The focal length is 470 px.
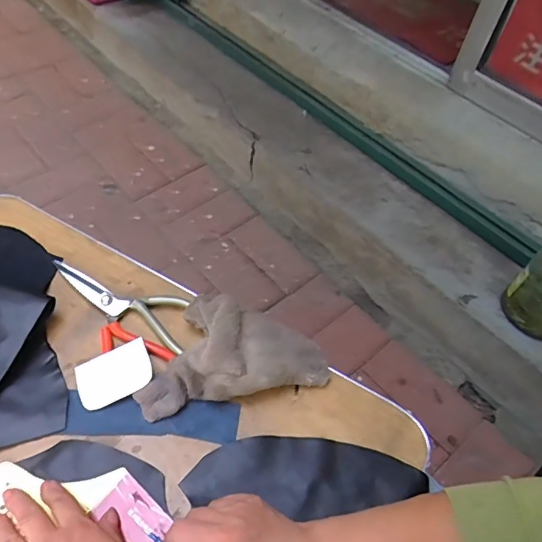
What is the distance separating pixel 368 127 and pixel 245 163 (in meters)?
0.38

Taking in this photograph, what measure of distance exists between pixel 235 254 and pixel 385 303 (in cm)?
41.4

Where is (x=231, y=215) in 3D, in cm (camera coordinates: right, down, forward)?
(-11.4, -16.0, 135.4)

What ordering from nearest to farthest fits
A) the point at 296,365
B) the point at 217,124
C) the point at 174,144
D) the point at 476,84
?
1. the point at 296,365
2. the point at 476,84
3. the point at 217,124
4. the point at 174,144

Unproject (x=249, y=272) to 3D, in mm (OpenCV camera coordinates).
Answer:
(-55, 4, 1227)

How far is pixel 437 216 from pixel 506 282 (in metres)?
0.24

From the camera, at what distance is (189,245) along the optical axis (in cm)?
125.1

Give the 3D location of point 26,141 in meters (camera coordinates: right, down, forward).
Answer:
(-0.775, -0.409, 1.481)

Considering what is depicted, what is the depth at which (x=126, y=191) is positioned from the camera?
140.4 cm

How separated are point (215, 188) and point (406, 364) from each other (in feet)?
2.41

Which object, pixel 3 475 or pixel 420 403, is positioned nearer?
pixel 3 475

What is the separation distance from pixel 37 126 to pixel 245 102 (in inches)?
27.02

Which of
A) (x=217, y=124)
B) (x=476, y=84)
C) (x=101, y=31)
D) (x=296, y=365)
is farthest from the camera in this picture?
(x=101, y=31)

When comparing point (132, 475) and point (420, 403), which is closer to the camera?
point (132, 475)

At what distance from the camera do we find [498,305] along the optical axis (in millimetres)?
1004

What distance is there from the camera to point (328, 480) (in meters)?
0.41

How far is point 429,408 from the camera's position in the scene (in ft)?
3.28

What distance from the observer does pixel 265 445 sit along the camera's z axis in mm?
425

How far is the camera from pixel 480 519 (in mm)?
334

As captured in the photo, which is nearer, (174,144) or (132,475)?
(132,475)

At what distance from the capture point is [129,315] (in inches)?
20.03

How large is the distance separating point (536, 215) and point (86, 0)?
5.841ft

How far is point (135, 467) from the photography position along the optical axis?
0.41m
